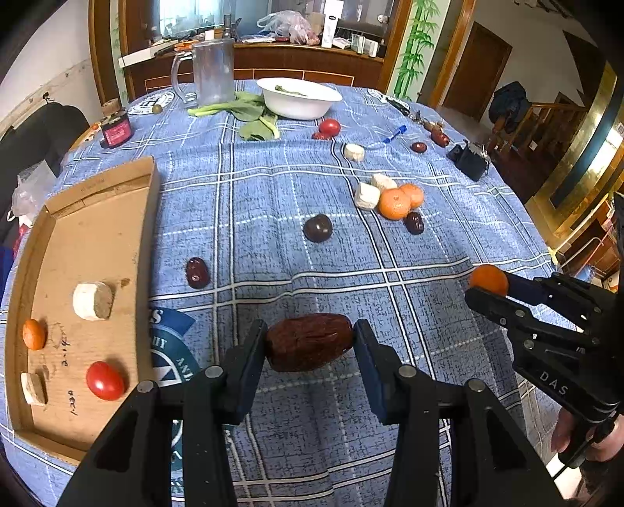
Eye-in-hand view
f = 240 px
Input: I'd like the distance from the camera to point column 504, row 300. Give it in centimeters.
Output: 11.6 centimeters
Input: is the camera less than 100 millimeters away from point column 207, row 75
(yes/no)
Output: no
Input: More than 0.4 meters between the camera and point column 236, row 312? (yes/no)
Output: no
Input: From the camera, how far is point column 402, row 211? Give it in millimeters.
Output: 242 millimeters
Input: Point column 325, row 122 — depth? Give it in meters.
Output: 0.329 meters
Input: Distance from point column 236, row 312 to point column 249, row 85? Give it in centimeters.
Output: 54.3 centimeters
